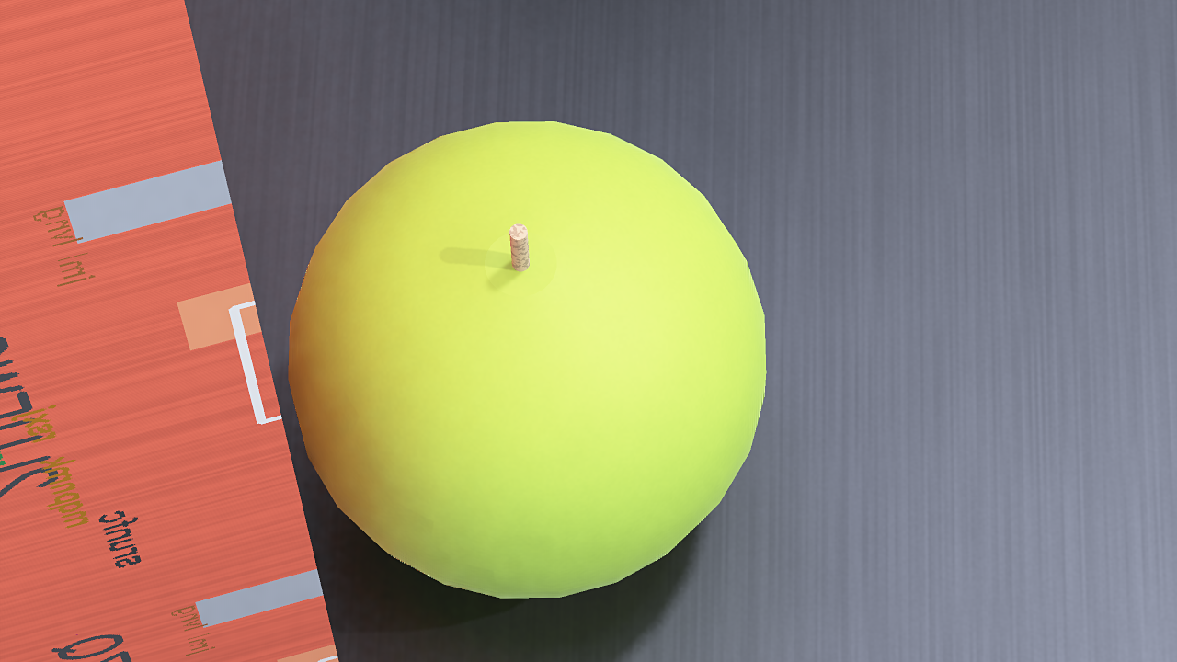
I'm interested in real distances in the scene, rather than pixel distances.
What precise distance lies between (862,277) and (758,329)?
0.054 meters

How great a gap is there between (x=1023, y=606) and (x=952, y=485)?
2.2cm

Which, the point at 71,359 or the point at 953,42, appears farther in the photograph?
the point at 953,42

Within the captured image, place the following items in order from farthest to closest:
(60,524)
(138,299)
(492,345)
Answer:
(492,345) → (60,524) → (138,299)

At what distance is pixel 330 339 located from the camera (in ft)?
1.699

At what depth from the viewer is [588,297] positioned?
0.508m

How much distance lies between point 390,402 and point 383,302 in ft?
0.047

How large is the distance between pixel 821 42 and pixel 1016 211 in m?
0.044

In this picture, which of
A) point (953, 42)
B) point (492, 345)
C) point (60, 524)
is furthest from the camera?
point (953, 42)

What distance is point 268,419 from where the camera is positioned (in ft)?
1.467

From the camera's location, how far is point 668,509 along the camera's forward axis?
52.0 cm

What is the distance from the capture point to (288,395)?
1.880ft

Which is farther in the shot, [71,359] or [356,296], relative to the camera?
[356,296]

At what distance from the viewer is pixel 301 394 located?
0.527 metres

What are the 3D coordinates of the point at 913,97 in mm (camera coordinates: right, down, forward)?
(53, -38, 594)

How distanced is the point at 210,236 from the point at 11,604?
0.315 feet

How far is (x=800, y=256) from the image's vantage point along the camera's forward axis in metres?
0.582

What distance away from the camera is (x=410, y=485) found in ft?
1.685

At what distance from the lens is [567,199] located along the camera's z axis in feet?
1.690

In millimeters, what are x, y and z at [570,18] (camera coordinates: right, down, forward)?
(-3, -52, 601)

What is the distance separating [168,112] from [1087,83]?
25.5 centimetres

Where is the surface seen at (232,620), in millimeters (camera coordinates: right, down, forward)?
(-50, 40, 504)

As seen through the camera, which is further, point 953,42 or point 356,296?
point 953,42
